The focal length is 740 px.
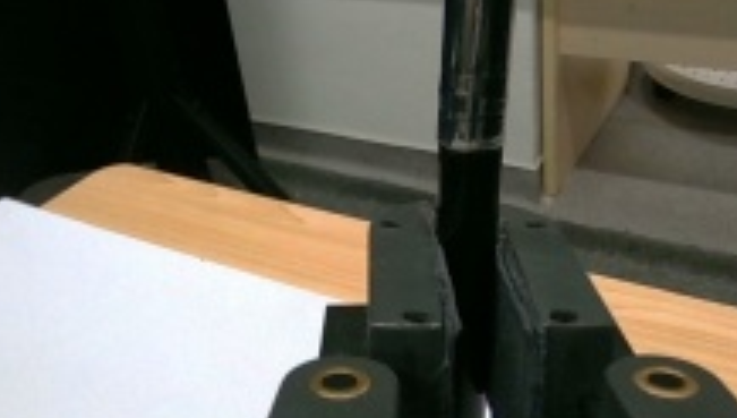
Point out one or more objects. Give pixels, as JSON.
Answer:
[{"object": "slim rod", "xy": [473, 69]}]

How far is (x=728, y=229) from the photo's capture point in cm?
139.5

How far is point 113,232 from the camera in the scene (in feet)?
1.750

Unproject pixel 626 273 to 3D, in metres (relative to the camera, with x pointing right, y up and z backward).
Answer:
(0.472, -0.118, -1.327)

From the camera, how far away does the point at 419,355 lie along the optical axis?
0.077m

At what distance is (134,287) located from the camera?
0.443m

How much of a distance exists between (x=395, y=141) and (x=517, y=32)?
39.3 centimetres

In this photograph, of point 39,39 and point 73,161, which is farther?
point 73,161

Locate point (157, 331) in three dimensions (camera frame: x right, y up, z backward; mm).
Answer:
(-114, -67, -404)

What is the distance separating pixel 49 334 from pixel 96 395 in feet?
0.220

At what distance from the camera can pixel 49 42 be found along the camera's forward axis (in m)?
1.326

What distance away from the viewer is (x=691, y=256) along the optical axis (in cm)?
134.0

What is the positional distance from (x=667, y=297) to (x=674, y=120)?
4.951 feet

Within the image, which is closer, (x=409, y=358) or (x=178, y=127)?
(x=409, y=358)

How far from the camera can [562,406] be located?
3.02 inches

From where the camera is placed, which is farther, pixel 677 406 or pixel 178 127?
pixel 178 127

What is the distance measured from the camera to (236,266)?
0.477 m

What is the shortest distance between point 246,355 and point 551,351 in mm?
320
